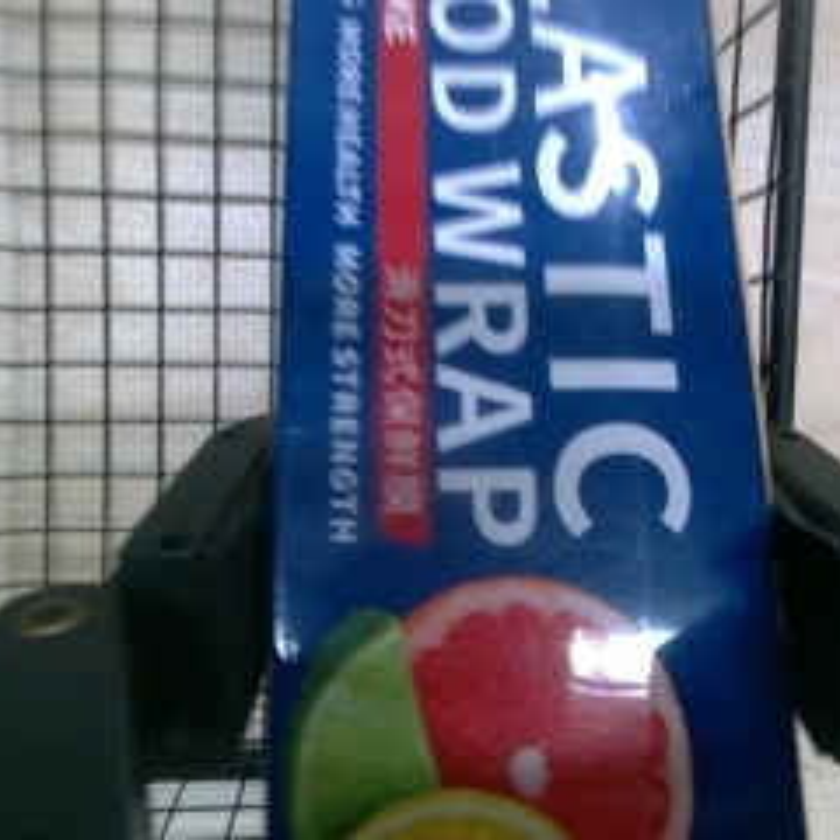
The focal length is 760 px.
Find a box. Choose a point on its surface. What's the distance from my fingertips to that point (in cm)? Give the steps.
Where the fingertips would meet: pixel (492, 470), depth ~ 11.4 cm
Box: pixel (526, 649), depth ~ 7.3 cm
Forward = object depth - fingertip depth = 7.3 - 11.4 = -4.1 cm
Right of the fingertips ~ 0.0 cm
Down from the fingertips ~ 1.5 cm
Straight-line distance = sqrt(forward**2 + right**2 + down**2) = sqrt((-4.1)**2 + 0.0**2 + 1.5**2) = 4.4 cm
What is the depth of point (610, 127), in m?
0.09
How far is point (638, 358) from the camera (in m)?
0.08
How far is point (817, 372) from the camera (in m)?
0.19
